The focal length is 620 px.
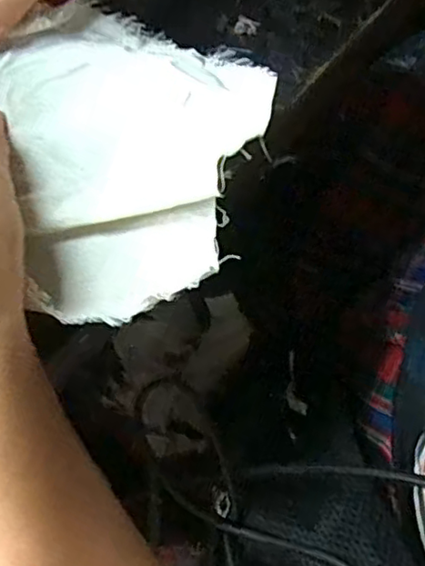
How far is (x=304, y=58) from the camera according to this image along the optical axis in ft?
1.033

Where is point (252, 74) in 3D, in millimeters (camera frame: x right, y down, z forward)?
(18, -94, 273)

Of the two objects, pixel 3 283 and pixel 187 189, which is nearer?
pixel 3 283

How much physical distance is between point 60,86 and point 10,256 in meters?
0.101

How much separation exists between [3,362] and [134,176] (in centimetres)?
9.6

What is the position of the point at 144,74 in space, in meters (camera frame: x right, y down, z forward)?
(-0.032, -0.097, 0.279)

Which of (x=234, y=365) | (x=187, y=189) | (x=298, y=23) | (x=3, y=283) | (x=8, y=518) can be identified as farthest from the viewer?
(x=234, y=365)

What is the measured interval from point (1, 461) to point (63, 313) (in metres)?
0.064

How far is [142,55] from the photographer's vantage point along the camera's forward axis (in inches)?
11.05

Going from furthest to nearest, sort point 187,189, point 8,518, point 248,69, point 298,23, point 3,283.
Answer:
1. point 298,23
2. point 248,69
3. point 187,189
4. point 3,283
5. point 8,518

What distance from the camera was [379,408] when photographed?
1.244ft

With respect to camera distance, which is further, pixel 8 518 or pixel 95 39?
pixel 95 39

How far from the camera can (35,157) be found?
0.908 feet

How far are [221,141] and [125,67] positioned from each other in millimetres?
64

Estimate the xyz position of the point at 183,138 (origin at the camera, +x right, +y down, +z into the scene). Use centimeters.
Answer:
(-1.3, -6.3, 26.7)

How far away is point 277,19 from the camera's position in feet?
1.044

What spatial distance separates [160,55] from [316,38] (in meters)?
0.088

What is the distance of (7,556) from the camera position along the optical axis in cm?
19.8

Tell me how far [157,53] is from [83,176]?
0.070m

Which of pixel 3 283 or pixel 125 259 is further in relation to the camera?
pixel 125 259

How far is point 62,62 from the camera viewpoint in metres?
0.283

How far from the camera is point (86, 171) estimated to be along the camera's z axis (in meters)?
0.272

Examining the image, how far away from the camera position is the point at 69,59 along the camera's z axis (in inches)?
11.15
